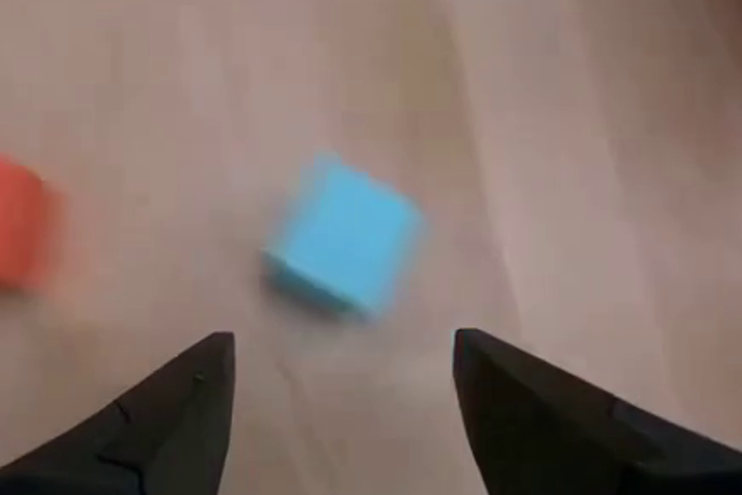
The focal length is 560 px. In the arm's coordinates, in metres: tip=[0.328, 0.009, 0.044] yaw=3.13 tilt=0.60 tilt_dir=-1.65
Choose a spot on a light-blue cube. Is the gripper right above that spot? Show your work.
Light-blue cube: at (342, 246)
Going straight down, the gripper lands at: (319, 364)
Error right in the image ≈ 0.003 m
Error up in the image ≈ 0.027 m
Image right, in the arm's axes = (cos(yaw), sin(yaw)) = (cos(3.13), sin(3.13)) = (-1.000, 0.012)
Image up, in the arm's axes = (-sin(yaw), cos(yaw)) = (-0.012, -1.000)
Move = error right × image right + error up × image up = 0.003 × (-1.000, 0.012) + 0.027 × (-0.012, -1.000) = (-0.003, -0.027) m
Target = tip + move = (0.328, 0.009) + (-0.003, -0.027) = (0.325, -0.018) m
Length of the move = √((-0.003)² + (-0.027)²) = 0.027 m
Lined up (within 0.02 m)? 0.027 ≥ 0.02, so no
